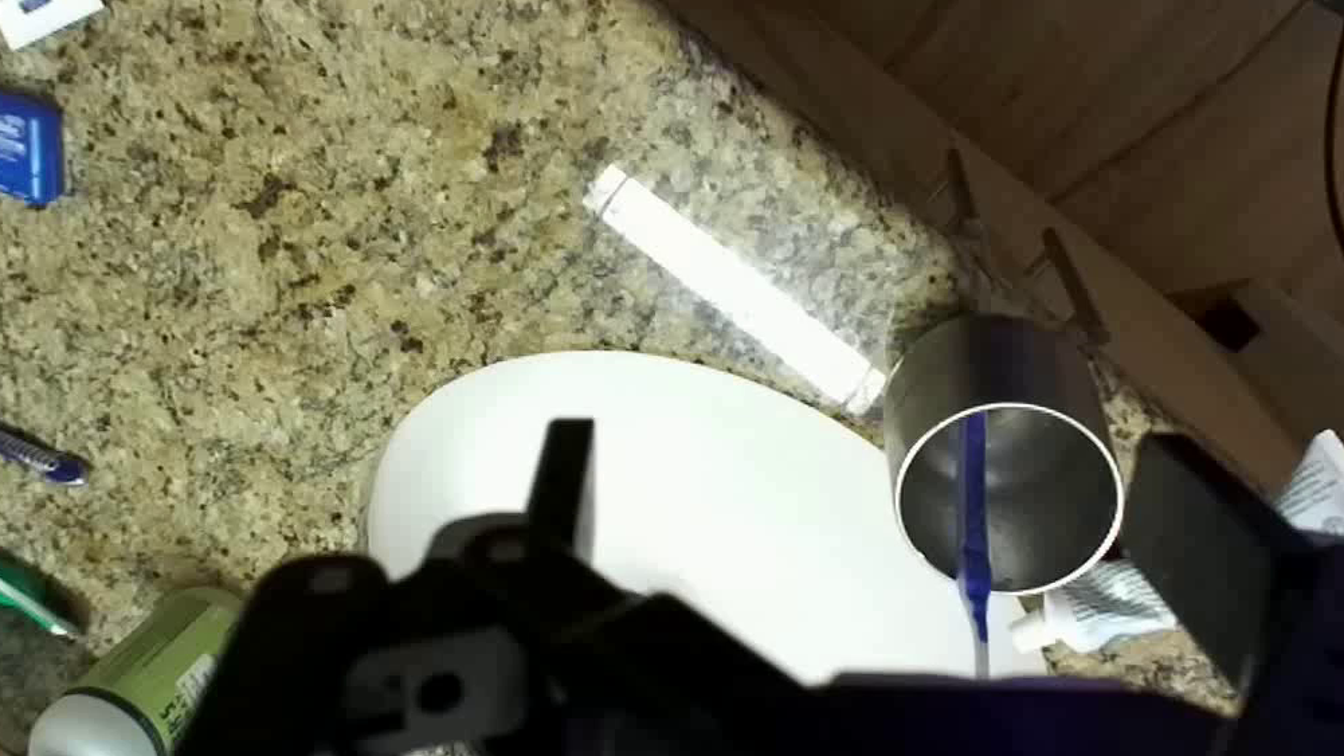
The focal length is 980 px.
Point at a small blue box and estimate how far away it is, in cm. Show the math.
Pixel: (19, 122)
Edge pixels: (18, 94), (18, 198)
Size in the image = 198 - 94 = 104 px
True size ≈ 5.3 cm
Distance from the camera = focal length * true size / size in the image = 980 * 5.3 / 104 = 49.9 cm
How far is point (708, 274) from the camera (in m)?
0.47
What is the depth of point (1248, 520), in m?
0.13
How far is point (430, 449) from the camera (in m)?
0.54
